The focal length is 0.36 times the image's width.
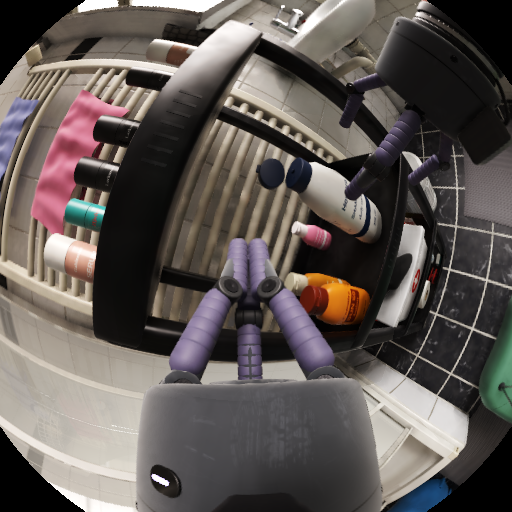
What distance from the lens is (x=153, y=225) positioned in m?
0.104

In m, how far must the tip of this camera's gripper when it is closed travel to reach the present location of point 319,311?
0.129

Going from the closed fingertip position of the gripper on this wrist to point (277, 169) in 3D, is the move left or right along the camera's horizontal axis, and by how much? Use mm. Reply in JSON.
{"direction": "right", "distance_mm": 33}

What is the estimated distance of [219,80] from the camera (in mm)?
95

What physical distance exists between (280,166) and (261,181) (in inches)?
1.38

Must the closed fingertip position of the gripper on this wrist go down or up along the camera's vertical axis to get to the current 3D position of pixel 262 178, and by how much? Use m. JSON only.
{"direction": "up", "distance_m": 0.094}

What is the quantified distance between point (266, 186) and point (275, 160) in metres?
0.041

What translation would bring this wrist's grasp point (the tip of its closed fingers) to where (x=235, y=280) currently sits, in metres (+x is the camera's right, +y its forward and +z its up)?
(-0.005, -0.036, -0.011)

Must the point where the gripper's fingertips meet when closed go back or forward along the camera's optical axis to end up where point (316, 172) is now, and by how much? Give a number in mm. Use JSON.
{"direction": "forward", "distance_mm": 68}

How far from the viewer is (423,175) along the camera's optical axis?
0.404ft

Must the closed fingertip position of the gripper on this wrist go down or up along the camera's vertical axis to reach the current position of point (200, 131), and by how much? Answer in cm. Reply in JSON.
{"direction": "up", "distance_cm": 8.9}

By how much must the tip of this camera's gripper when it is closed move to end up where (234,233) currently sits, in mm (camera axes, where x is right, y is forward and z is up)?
(-38, 243, 47)

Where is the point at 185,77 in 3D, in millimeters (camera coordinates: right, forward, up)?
(-53, 85, 134)

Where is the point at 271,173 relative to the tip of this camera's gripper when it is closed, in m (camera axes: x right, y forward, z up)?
(0.025, 0.082, 0.103)

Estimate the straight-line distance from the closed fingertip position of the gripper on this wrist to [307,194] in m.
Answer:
0.122

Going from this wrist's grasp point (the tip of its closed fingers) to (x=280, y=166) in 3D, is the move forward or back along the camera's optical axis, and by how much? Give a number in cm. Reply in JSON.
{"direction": "forward", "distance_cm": 8.6}

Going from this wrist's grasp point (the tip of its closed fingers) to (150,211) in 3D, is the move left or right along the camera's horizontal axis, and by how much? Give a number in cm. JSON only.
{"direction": "left", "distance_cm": 6.1}

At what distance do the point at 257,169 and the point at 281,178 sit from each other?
0.032 metres

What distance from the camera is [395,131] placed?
0.069 meters

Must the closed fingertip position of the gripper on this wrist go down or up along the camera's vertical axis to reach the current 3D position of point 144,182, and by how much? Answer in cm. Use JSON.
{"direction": "up", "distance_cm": 4.8}
